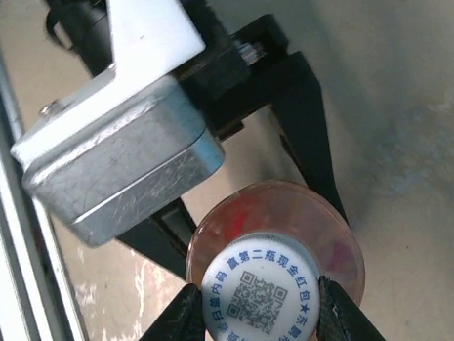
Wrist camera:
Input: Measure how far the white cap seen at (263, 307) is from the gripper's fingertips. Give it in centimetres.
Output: 0.6cm in a straight line.
